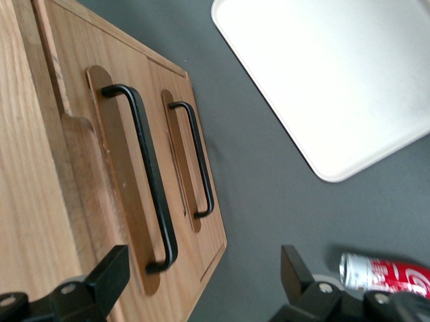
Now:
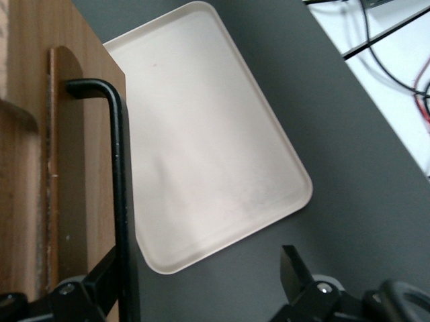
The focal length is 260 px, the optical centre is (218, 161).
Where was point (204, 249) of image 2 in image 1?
[368, 156]
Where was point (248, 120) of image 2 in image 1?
[403, 25]
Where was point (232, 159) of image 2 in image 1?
[388, 70]
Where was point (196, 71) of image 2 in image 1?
out of view
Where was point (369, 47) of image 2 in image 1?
out of view
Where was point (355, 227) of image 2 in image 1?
out of view
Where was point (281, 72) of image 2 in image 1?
out of view
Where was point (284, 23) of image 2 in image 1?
out of view
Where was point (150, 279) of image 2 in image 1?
[319, 187]
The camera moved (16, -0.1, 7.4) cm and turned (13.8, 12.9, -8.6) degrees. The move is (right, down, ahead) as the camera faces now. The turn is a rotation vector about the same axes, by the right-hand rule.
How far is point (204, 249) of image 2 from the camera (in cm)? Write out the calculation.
In image 1: (368, 156)
Lens distortion: small
Without the rotation = (368, 156) rotated by (-13.8, -12.9, 8.6) degrees = (296, 234)
Shift in x = 296 - 204 = 92 px
Pixels from centre = 296 - 218 = 78 px
Depth = (focal length * move right - pixels from centre * move ahead) / shift = (260 * 16 - 78 * 7.4) / 92 = (4160 - 577.2) / 92 = 3582.8 / 92 = 38.9 cm
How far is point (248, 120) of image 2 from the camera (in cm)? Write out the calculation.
In image 1: (403, 25)
Lens distortion: small
Without the rotation = (403, 25) rotated by (-13.8, -12.9, 8.6) degrees = (327, 127)
Shift in x = 327 - 248 = 79 px
Pixels from centre = 327 - 218 = 109 px
Depth = (focal length * move right - pixels from centre * move ahead) / shift = (260 * 16 - 109 * 7.4) / 79 = (4160 - 806.6) / 79 = 3353.4 / 79 = 42.4 cm
